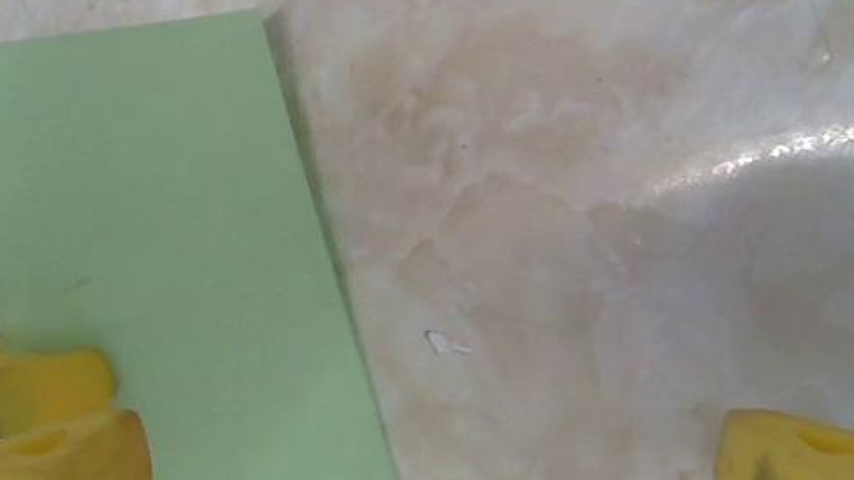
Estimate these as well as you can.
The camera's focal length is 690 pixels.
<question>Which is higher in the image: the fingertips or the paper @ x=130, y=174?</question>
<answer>In the image, the paper @ x=130, y=174 appears higher than the fingertips.</answer>
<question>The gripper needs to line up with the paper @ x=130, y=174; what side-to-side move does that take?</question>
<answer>Something like 9.0 centimetres to the left.</answer>
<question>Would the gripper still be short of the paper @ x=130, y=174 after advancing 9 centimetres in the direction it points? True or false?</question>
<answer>True.</answer>
